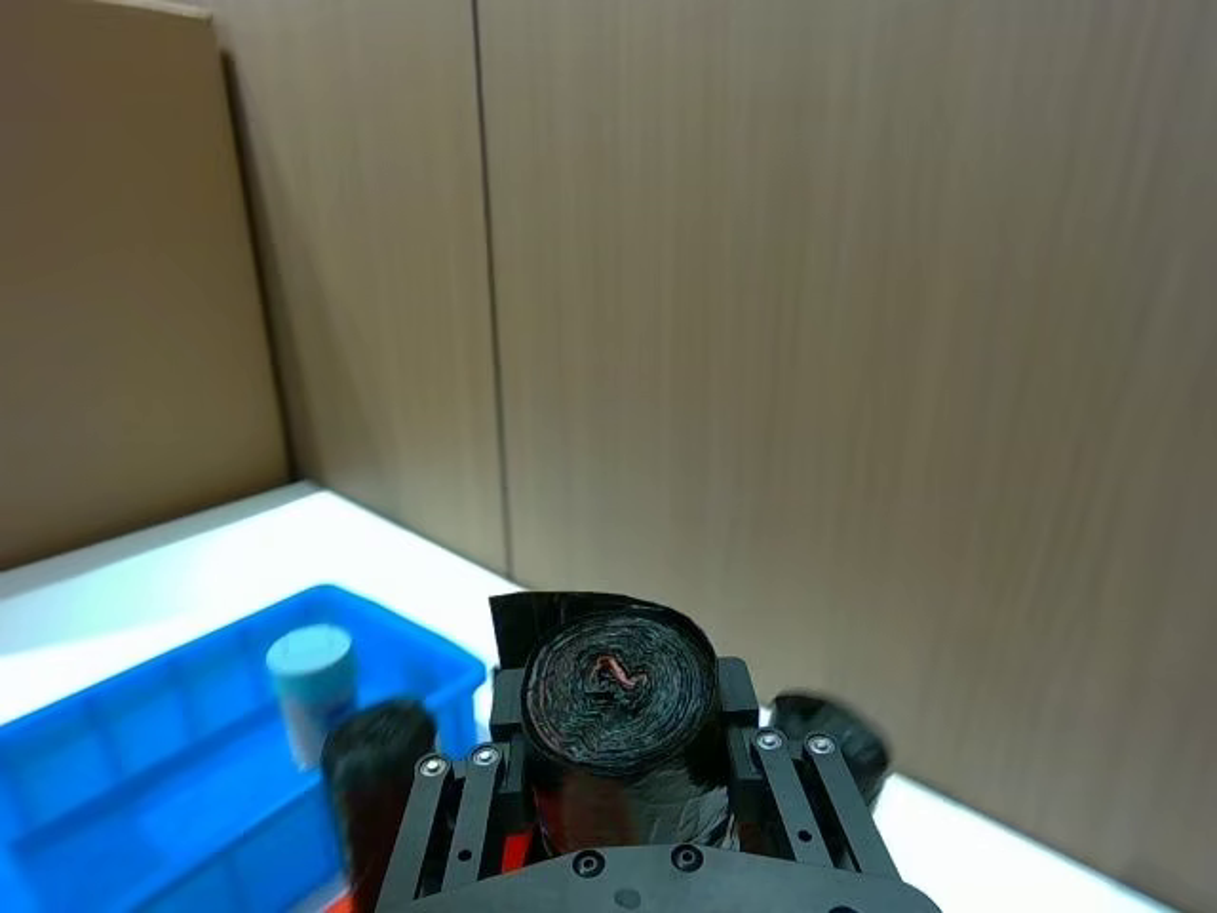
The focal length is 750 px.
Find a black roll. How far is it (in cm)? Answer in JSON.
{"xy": [618, 702], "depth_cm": 14.3}
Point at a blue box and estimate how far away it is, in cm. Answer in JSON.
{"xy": [154, 794], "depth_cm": 45.2}
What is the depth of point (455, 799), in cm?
13.6
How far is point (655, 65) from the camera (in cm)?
45.3
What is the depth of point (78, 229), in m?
0.72
